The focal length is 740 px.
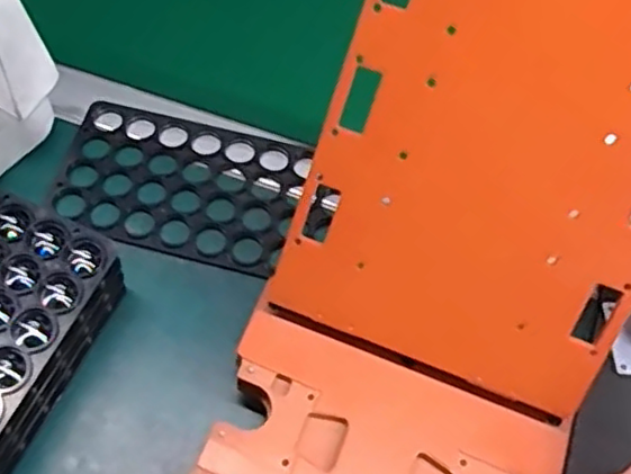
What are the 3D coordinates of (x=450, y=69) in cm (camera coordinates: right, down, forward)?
(5.9, -7.6, 34.0)

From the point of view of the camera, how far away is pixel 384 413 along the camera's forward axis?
0.387 meters

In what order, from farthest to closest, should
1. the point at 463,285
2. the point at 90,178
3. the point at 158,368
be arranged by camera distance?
the point at 90,178 → the point at 158,368 → the point at 463,285

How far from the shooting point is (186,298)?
43.8 cm

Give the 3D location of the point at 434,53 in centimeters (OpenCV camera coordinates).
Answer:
(5.2, -8.3, 33.8)

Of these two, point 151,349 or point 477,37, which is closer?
point 477,37

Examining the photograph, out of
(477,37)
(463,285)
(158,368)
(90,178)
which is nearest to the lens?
(477,37)

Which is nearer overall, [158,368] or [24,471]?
[24,471]

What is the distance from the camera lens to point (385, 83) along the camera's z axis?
346 mm

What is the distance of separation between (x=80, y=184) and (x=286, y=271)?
0.167m

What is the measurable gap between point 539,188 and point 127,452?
0.247 metres

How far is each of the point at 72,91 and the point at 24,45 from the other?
0.078m

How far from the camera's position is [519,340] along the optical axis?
0.373 m

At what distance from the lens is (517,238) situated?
1.184 ft

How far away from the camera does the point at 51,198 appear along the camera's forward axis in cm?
45.4

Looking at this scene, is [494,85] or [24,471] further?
[24,471]

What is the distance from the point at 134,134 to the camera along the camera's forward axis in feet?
1.600

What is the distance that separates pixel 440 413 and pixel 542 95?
165mm

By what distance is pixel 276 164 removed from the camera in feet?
1.615

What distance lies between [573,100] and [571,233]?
0.061m

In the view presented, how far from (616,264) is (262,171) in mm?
224

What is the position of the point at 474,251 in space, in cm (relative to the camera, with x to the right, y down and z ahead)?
(7.4, 0.7, 36.6)

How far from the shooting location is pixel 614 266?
0.356 m
